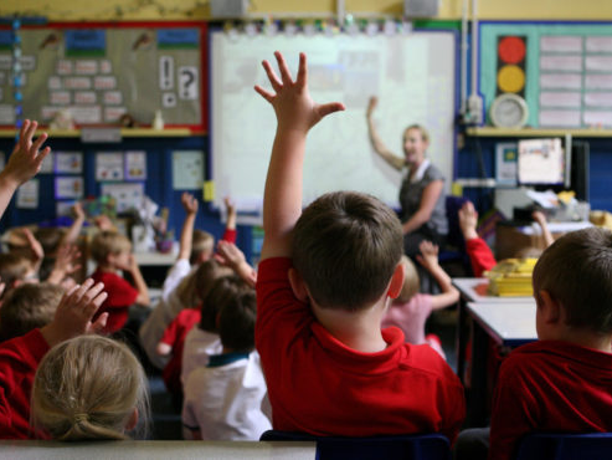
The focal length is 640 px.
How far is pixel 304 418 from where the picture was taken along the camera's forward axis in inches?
40.0

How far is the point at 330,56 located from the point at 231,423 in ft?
12.4

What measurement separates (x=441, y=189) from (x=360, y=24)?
4.98 ft

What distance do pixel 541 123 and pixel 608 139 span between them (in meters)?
0.54

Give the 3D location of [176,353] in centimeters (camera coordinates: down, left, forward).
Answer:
(52, 55, 275)

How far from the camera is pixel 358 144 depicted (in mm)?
5199

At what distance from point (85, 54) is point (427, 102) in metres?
2.73

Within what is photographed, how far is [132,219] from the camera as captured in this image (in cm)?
508

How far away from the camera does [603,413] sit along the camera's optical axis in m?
1.07

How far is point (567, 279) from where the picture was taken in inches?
43.4

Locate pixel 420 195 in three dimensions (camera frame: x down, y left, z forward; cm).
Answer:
(-24, -81, 455)

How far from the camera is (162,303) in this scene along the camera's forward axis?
297cm

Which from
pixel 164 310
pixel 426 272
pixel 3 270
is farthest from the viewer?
pixel 426 272

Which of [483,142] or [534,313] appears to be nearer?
[534,313]

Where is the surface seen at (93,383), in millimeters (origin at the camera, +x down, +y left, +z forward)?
(237, 328, 1005)

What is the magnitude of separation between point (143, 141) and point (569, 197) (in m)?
3.25

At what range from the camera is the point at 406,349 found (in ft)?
3.43

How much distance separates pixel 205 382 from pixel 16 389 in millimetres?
712

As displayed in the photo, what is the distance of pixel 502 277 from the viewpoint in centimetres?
228

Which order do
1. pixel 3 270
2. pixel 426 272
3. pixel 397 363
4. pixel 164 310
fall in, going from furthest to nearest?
pixel 426 272, pixel 164 310, pixel 3 270, pixel 397 363

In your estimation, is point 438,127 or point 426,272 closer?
point 426,272

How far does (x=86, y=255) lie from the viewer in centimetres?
400

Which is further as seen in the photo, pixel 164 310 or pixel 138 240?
pixel 138 240
